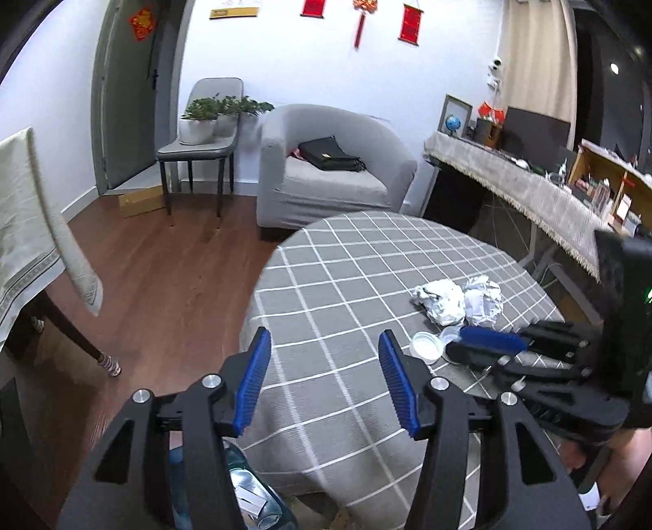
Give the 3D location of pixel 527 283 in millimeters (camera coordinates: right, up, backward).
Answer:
(375, -25, -347)

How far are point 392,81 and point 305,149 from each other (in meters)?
0.783

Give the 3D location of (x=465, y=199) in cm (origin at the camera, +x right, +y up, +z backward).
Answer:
(97.5, 48.7, -147.4)

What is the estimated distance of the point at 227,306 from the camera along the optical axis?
864 millimetres

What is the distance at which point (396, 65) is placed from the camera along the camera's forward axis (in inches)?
45.43

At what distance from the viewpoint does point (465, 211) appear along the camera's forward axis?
1532mm

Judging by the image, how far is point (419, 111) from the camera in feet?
4.474

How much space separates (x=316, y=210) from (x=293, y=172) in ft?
0.667

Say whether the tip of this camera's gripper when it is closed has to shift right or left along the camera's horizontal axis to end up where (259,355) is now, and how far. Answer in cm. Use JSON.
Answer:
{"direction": "left", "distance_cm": 2.7}

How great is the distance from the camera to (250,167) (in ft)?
5.020

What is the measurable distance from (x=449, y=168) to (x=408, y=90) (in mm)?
600

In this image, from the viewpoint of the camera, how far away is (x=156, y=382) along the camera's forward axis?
57.0 centimetres

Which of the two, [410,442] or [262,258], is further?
[262,258]

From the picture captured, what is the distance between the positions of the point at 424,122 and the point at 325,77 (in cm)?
73.4

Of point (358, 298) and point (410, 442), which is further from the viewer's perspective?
point (358, 298)

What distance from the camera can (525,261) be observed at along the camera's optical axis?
39.15 inches

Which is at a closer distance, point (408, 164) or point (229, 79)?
point (408, 164)

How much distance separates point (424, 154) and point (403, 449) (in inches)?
72.07

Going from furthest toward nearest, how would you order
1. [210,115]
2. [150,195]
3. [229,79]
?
[150,195] > [229,79] > [210,115]

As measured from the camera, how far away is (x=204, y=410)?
0.199ft

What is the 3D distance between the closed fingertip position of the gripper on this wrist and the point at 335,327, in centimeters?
8.7

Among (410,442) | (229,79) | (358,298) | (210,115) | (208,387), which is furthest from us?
(229,79)

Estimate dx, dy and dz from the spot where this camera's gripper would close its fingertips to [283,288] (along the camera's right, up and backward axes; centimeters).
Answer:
(-3.9, 1.7, -11.1)

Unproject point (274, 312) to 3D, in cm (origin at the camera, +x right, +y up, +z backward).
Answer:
(-4.4, -3.7, -21.6)

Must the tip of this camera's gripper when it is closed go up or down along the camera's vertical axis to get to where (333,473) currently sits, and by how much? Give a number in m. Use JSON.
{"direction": "down", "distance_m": 0.091}

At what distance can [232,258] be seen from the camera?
3.546 ft

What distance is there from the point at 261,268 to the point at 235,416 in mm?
1028
